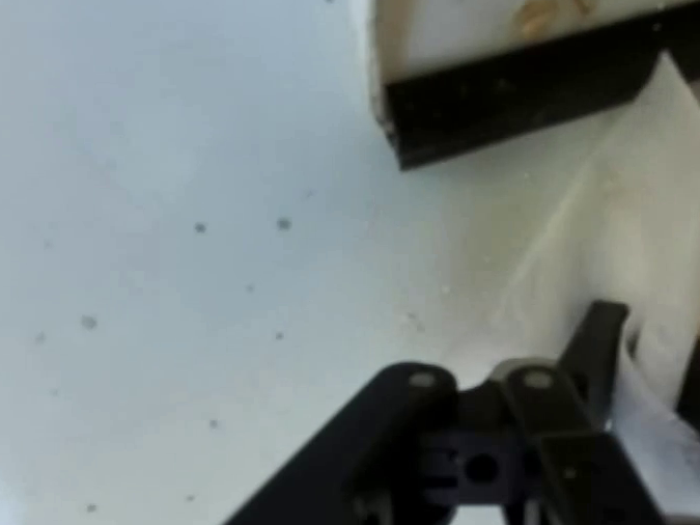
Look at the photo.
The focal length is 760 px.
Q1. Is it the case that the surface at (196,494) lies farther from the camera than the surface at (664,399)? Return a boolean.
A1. True

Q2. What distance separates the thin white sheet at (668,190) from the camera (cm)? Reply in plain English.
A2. From where the picture was taken, the thin white sheet at (668,190) is about 14.7 cm away.

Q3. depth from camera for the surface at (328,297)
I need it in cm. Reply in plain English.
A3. The surface at (328,297) appears at a camera distance of 14.9 cm.

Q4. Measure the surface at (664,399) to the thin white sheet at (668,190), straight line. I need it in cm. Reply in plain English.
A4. The direct distance between the surface at (664,399) and the thin white sheet at (668,190) works out to 4.4 cm.

